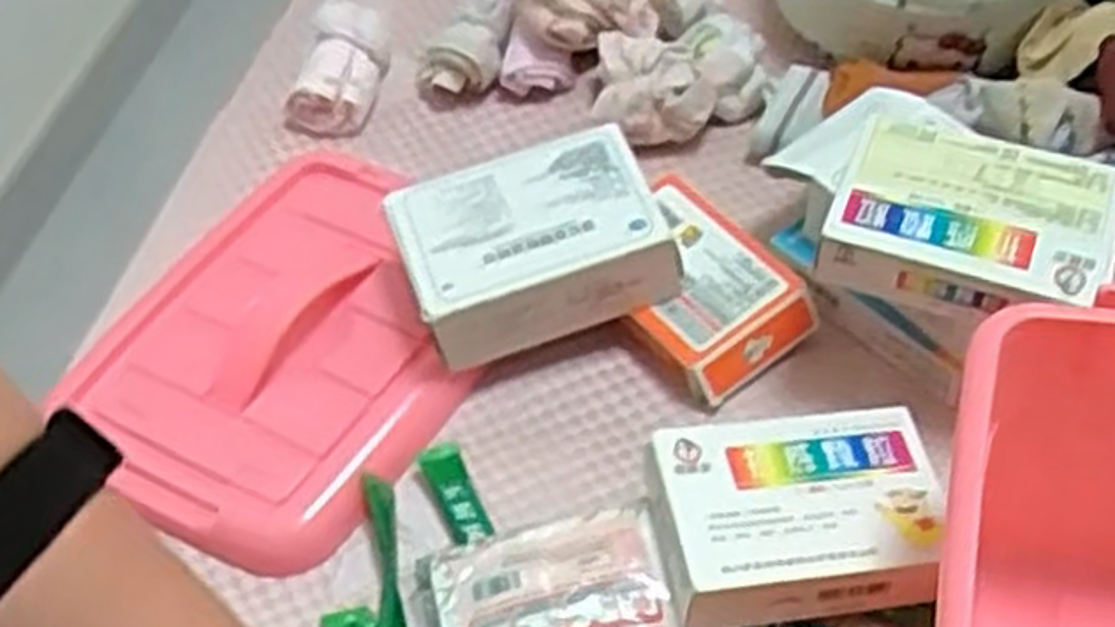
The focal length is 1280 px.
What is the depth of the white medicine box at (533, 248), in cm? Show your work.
Edge pixels: (411, 292), (661, 207)
Physical size: about 14.6 cm
Size in the image = sqrt((661 - 411)^2 + (292 - 207)^2) = 264 px
Depth = focal length * physical size / size in the image = 1280 * 14.6 / 264 = 70.8 cm
